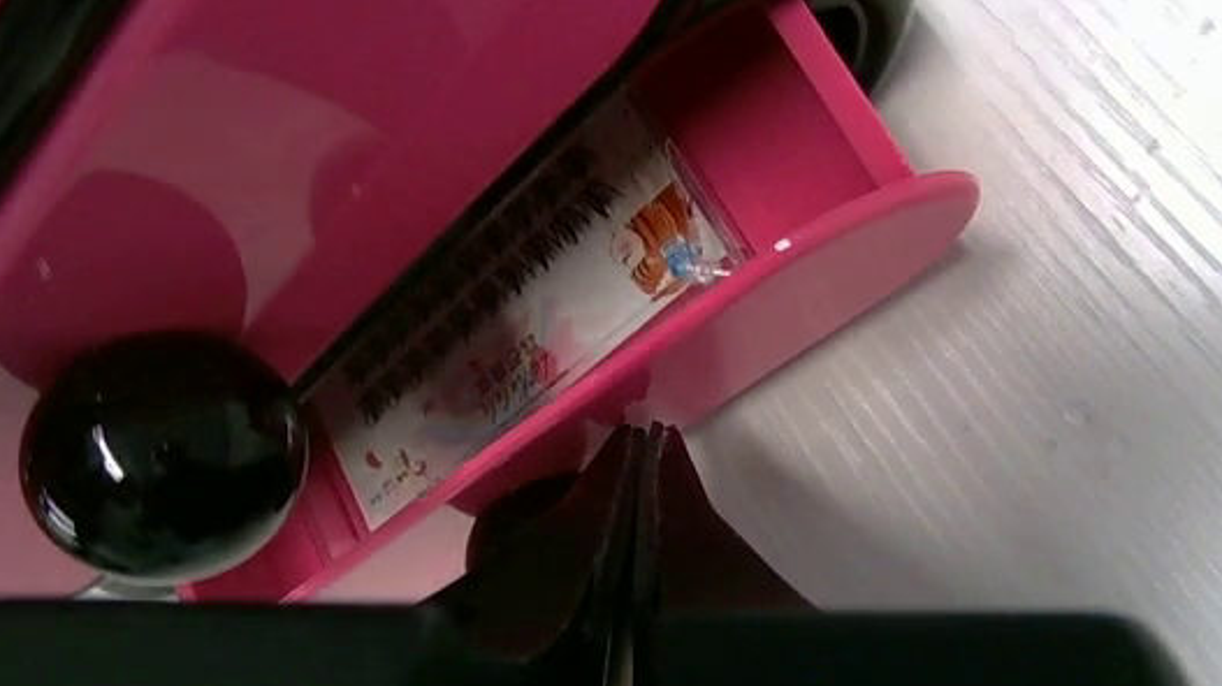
Question: Where in the image can you see a white red-printed packet?
Answer: x=525, y=300

Question: The lowest pink drawer @ x=873, y=239 — depth? Give it in cm. Round it. Just the number.
Answer: 12

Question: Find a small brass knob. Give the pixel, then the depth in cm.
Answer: not visible

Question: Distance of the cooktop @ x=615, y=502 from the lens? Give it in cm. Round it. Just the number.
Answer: no cooktop visible

Question: Point to a black knob.
Answer: x=165, y=455

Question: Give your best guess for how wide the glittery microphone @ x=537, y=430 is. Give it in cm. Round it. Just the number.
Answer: can't see any glittery microphone

